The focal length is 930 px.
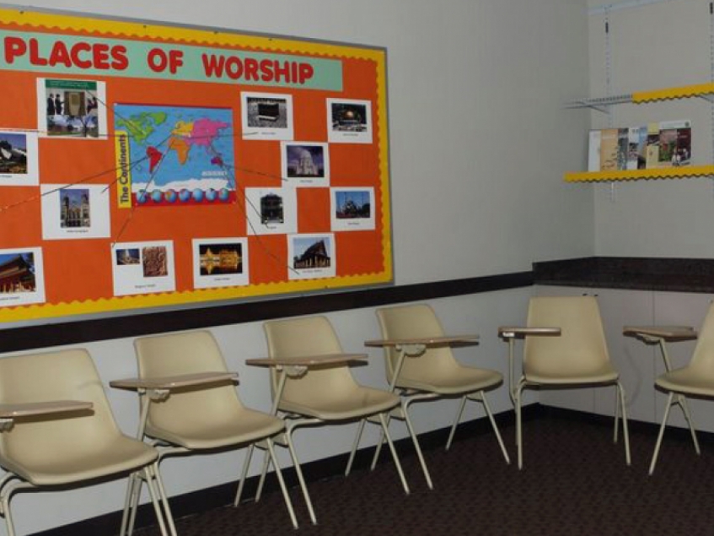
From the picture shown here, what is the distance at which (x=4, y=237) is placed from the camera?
13.4 ft

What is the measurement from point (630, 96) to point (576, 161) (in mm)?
625

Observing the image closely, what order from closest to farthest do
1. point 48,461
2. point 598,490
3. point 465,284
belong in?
point 48,461, point 598,490, point 465,284

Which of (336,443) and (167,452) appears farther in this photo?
(336,443)

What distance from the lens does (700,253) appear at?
6291 mm

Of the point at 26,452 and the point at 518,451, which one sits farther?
the point at 518,451

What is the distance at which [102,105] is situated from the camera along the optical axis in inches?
172

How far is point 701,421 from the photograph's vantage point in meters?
5.62

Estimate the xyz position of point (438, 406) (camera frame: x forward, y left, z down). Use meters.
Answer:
(5.82, -0.51, 0.87)

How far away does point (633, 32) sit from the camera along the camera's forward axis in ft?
21.5

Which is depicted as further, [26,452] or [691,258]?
[691,258]

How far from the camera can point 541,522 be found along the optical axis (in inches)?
170

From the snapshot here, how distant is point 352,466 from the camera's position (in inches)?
210

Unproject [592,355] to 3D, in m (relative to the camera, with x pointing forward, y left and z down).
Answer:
(5.58, -1.42, 0.53)

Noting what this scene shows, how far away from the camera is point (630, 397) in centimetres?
595

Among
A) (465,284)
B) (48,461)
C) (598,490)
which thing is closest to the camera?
(48,461)

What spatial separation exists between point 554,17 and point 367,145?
6.75ft

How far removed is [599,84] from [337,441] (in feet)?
11.0

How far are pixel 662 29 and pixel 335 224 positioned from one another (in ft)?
9.29

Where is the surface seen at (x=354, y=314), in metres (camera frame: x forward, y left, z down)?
(5.40, 0.01, 0.27)

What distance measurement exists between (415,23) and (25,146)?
255 centimetres

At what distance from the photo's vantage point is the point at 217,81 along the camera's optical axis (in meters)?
4.77

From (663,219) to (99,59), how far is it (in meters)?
4.00
